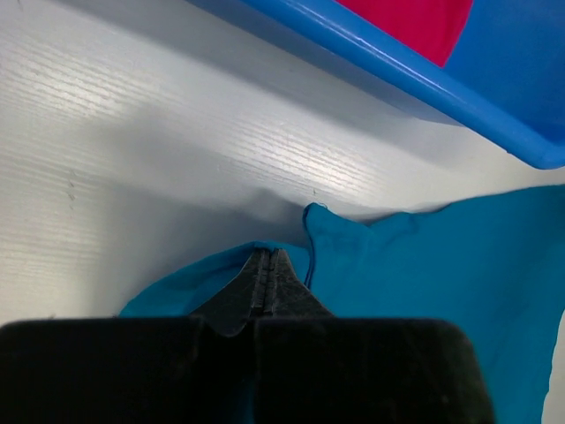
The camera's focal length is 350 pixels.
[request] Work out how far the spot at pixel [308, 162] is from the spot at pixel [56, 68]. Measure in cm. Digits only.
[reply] 18.6
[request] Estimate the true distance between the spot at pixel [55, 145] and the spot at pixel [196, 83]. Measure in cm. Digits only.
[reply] 10.1
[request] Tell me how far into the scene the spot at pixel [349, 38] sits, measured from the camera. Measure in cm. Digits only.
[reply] 15.0
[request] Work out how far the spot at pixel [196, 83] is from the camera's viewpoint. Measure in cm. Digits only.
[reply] 24.4
